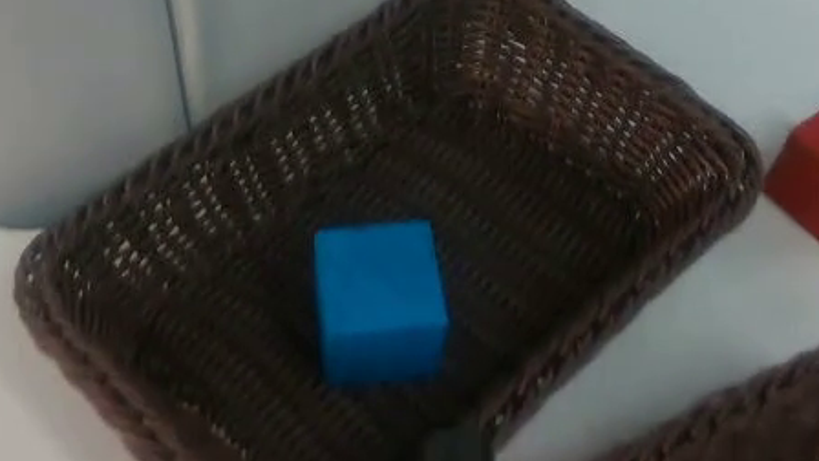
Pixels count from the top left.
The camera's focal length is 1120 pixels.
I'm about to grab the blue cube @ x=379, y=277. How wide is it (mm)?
49 mm
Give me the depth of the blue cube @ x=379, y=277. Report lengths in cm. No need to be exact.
45 cm
